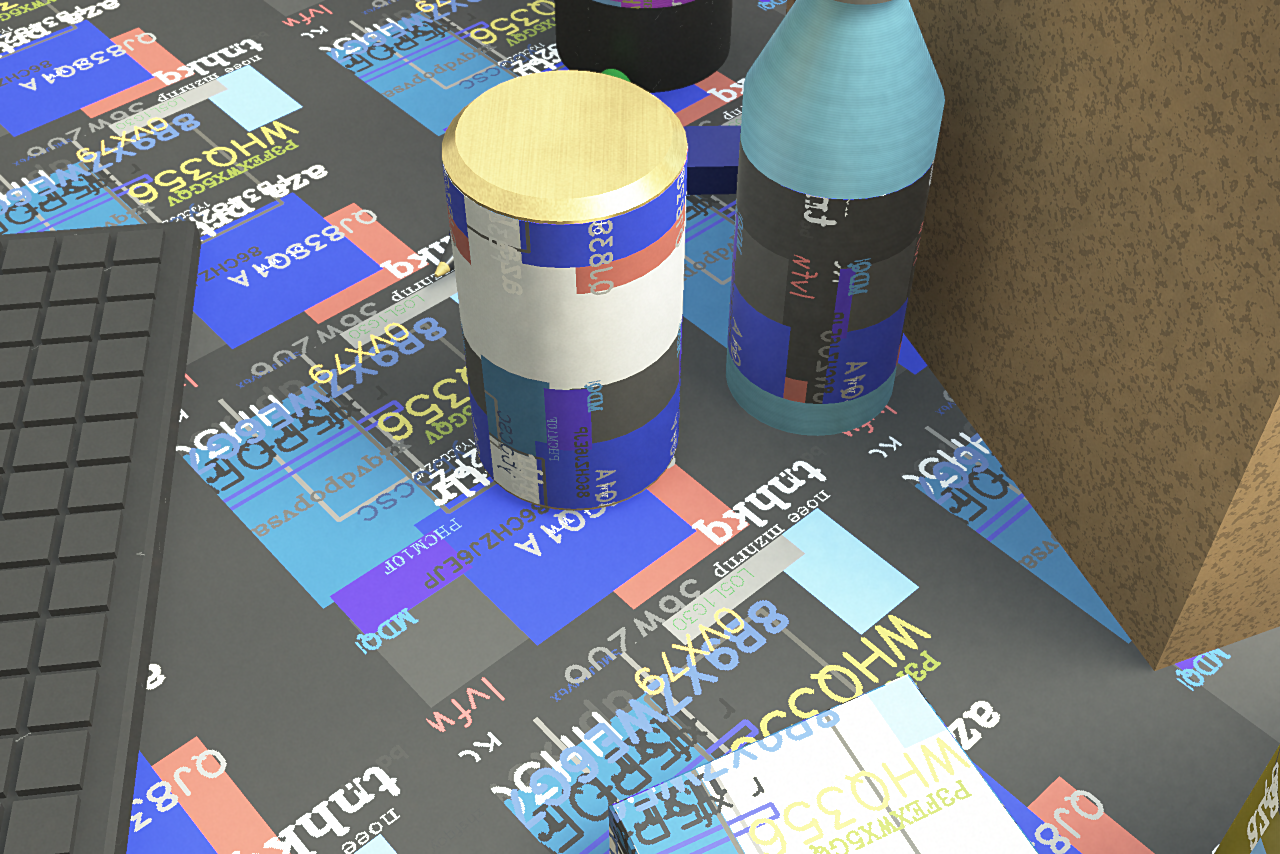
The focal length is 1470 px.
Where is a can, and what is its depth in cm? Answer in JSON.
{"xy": [570, 283], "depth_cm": 38.9}
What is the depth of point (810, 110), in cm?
40.0
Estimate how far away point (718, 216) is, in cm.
56.3
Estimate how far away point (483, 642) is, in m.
0.43
